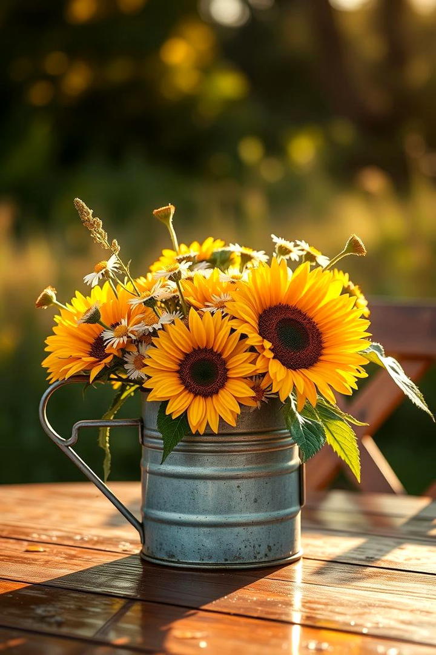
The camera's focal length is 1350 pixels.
> i wonder if the watering can handle at x=73, y=440 is wider than 0.2 metres
(yes/no)
No.
> In this picture, how far from the camera is the dark brown flower center at x=291, y=336 in metres? Round it.
Maybe 1.2 metres.
> How long do you think the watering can handle at x=73, y=440 is in metres? Round it.
0.2 metres end to end.
> wondering how long the green leaf at x=106, y=431 is
Measure in metres. Round it.
It comes to about 0.1 metres.
> i need the depth for the green leaf at x=106, y=431
Measure in metres. Round it.
It's roughly 1.3 metres from the lens.
> Does the sunflower at x=301, y=330 fit in 0.06 metres of space side to side? (yes/no)
No.
> How far is the watering can handle at x=73, y=440 from the dark brown flower center at x=291, y=336 in metres? Round it.
About 0.2 metres, straight-line.
